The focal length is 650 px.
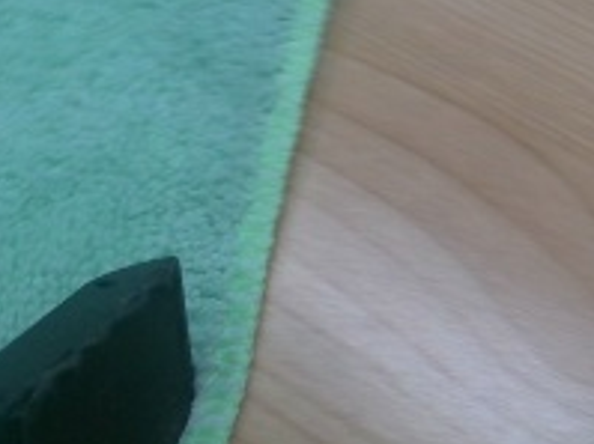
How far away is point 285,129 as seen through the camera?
0.122 metres

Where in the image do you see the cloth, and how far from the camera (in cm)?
(19,117), 12.8 cm

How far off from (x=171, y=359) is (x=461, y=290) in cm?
4.8

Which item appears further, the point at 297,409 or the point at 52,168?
the point at 52,168

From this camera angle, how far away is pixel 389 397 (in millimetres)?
99

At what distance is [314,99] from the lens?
0.125m

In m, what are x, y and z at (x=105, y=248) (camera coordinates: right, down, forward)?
(-0.031, 0.005, 0.115)

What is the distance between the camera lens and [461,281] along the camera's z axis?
106 millimetres

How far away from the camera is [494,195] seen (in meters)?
0.113

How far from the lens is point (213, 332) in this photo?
107 mm

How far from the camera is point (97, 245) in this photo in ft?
0.379

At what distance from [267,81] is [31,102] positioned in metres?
0.042

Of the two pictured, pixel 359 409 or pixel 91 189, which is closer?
pixel 359 409

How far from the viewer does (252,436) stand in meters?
0.099

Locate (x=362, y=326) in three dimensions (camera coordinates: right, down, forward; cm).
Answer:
(1.1, 1.7, 10.5)

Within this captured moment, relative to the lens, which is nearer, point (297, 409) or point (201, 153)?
point (297, 409)

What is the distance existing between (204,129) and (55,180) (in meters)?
0.026

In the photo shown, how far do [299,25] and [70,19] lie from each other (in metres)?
0.044
